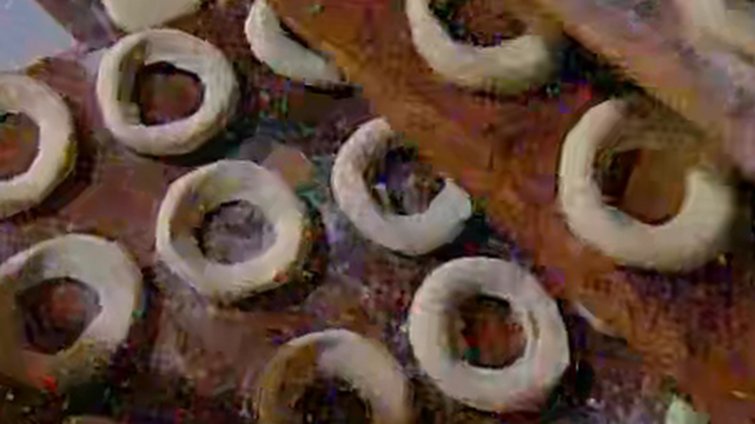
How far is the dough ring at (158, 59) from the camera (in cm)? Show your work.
Edge pixels: (94, 93), (240, 93)
Actual size ≈ 8.2 cm
Size in pixels = 240 − 94 = 146 px
Focal length ≈ 1140 px
Depth = focal length × actual size ÷ size in pixels = 1140 × 8.2 ÷ 146 = 64.0 cm
